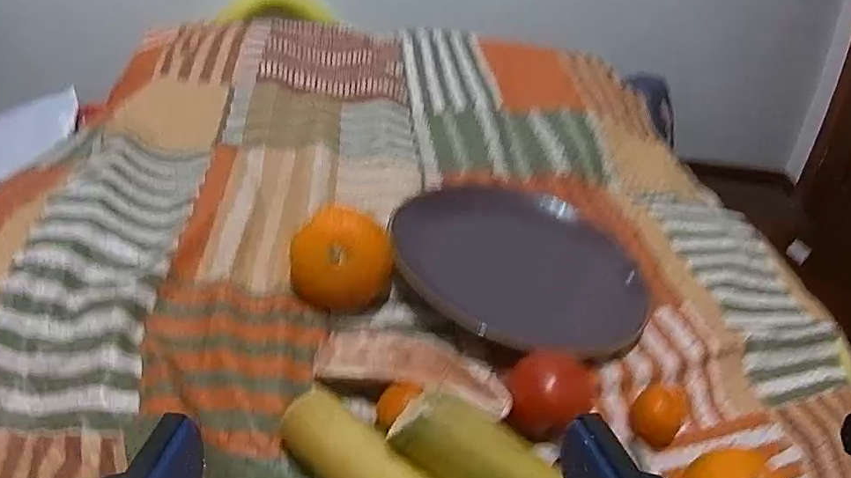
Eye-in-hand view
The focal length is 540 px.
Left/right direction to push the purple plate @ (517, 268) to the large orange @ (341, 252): left.
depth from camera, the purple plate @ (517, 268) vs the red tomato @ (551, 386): farther
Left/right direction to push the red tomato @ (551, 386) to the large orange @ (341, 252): left.
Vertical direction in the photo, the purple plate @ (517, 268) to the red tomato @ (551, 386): down.
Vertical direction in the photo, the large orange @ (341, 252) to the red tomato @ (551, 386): down.
